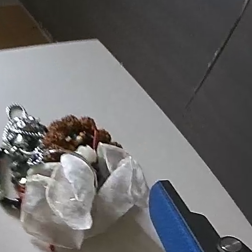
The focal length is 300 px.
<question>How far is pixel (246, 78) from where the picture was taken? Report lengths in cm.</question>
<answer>I'd estimate 60.6cm.</answer>
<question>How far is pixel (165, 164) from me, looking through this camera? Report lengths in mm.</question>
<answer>Depth: 295mm.</answer>
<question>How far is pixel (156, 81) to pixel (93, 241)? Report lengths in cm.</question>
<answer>Looks like 63.4cm.</answer>
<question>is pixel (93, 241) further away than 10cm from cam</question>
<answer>yes</answer>
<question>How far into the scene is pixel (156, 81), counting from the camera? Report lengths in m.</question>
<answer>Pixel (156, 81) sits about 0.804m away.</answer>
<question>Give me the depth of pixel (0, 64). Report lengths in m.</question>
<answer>About 0.306m.</answer>
